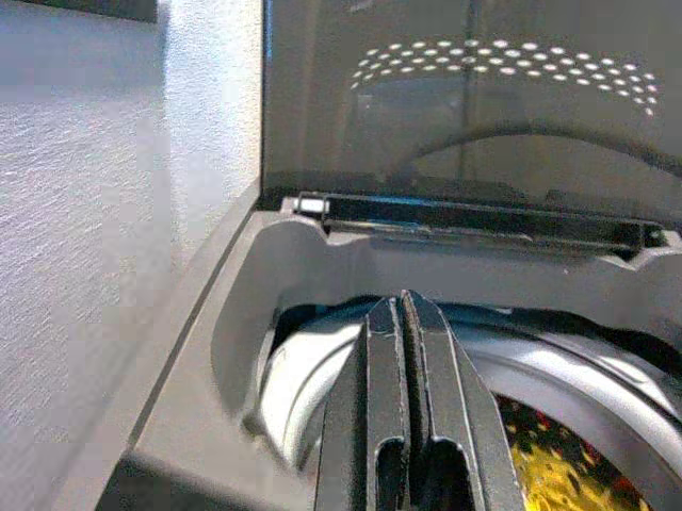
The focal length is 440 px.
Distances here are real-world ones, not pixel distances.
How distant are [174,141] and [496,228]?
408 millimetres

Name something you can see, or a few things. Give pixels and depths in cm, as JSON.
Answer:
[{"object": "grey wall", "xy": [95, 214], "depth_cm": 39.1}, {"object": "drum", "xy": [320, 373], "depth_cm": 42.0}]

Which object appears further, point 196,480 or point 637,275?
point 637,275

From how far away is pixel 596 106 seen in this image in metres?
0.383

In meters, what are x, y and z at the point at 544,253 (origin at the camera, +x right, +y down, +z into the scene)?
(0.191, 0.002, 0.411)

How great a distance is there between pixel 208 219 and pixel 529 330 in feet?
1.445

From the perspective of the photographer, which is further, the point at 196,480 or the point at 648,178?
the point at 648,178

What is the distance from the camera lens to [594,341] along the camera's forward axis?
46.0cm

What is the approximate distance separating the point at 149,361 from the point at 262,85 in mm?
257

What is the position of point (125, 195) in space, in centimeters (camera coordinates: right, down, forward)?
(-22.8, -5.9, 44.4)

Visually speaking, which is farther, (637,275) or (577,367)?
(577,367)

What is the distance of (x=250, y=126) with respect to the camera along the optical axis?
21.52 inches

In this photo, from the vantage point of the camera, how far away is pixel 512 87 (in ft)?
1.239

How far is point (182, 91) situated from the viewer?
526 mm

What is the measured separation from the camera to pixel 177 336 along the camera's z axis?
0.741ft

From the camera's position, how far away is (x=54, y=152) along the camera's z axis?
0.330 meters

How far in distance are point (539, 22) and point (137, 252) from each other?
17.94 inches

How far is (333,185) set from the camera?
0.410 metres
